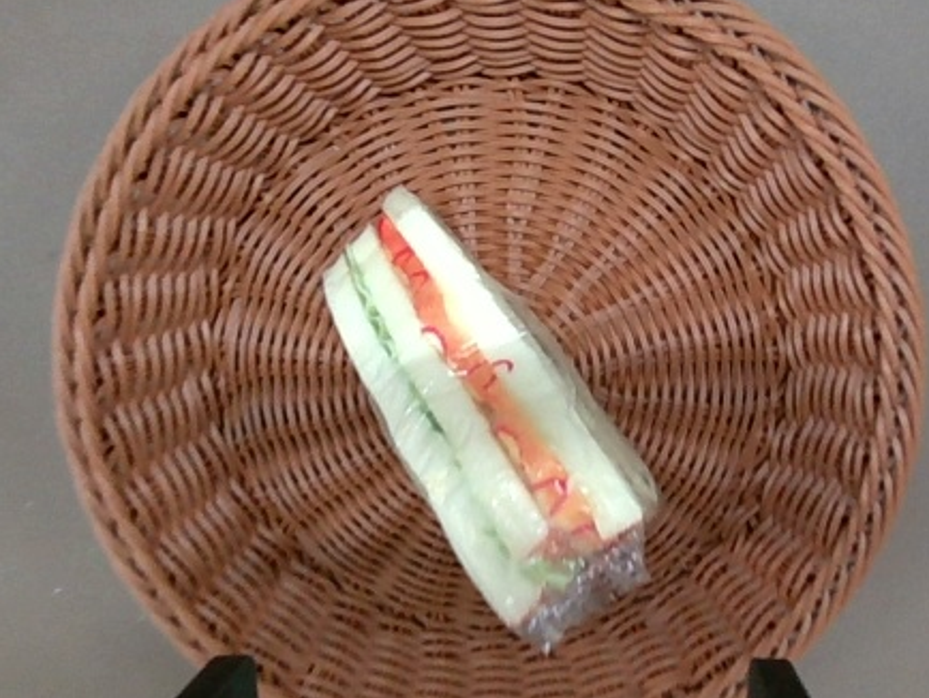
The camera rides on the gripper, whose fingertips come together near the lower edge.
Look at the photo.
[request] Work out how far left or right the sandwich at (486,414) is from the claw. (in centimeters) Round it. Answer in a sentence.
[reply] To line the gripper up with the sandwich at (486,414), it needs to move 1 cm left.
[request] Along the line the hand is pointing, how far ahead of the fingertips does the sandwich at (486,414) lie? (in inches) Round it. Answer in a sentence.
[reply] The fingertips would draw even with the sandwich at (486,414) after a forward move of 3 in.
